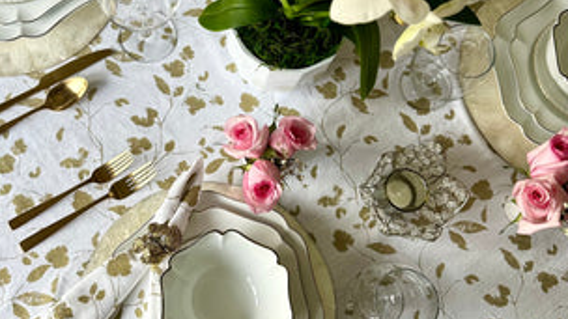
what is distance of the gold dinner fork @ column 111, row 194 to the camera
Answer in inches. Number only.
61.6

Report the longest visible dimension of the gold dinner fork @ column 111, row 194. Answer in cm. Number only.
19.6

